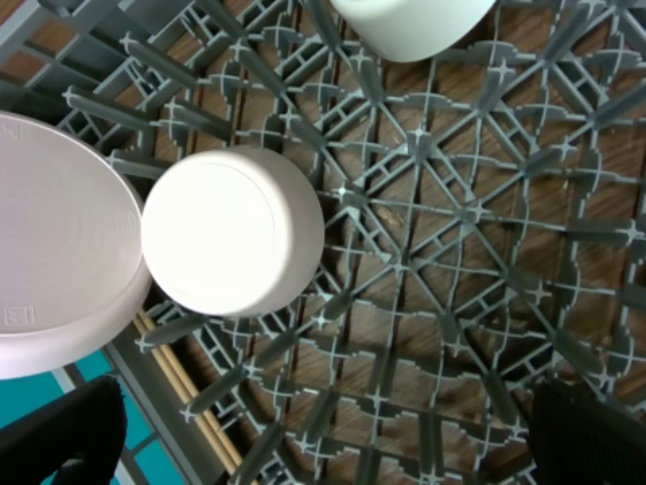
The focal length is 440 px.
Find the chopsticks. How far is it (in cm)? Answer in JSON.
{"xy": [174, 377], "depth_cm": 34.3}
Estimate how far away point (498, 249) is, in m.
0.307
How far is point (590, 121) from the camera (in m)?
0.287
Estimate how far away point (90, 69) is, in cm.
34.2
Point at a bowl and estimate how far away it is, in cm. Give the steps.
Pixel: (233, 232)
Edge pixels: (143, 231), (323, 231)
Size in the image = 323 - 143 = 180 px
True size: about 11.2 cm
Depth = focal length * true size / size in the image = 440 * 11.2 / 180 = 27.4 cm
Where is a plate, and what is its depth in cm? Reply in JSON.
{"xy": [8, 243], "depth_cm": 24.7}
